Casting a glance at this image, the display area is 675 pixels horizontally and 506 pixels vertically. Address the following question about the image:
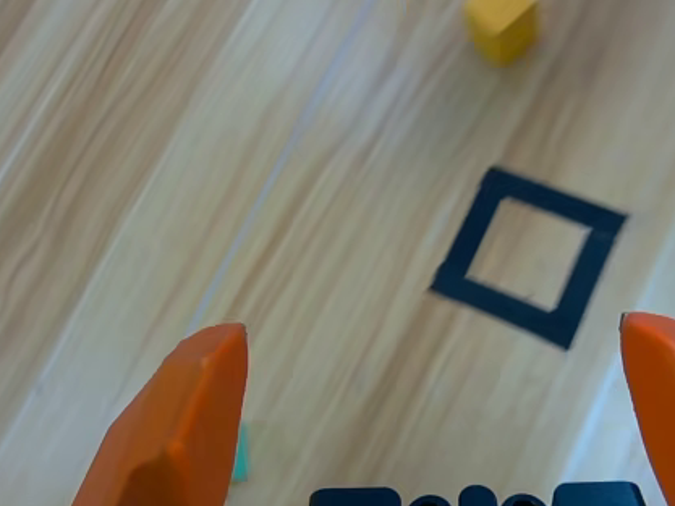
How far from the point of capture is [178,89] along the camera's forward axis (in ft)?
1.856

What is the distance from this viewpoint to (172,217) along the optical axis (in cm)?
52.7

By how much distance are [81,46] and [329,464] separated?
1.467 feet

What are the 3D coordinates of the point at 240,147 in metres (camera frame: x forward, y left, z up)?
(0.526, 0.076, 0.083)

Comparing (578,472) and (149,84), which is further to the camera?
(149,84)

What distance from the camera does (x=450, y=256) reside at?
1.448 ft

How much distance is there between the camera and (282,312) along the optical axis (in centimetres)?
46.9

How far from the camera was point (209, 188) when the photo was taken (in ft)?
1.718

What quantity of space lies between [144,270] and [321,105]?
0.191m

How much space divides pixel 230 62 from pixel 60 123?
6.57 inches

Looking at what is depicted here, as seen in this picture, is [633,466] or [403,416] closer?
[633,466]

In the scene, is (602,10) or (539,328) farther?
(602,10)

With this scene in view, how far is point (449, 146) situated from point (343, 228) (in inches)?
3.85

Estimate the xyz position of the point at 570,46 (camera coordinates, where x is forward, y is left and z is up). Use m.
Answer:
(0.463, -0.170, 0.151)

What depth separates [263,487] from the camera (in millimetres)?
431

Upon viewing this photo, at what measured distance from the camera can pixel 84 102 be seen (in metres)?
0.595

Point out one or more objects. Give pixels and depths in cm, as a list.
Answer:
- yellow cube (500,16): 44.2 cm
- black tape square (466,231): 44.3 cm

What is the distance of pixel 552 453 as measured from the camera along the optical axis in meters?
0.378
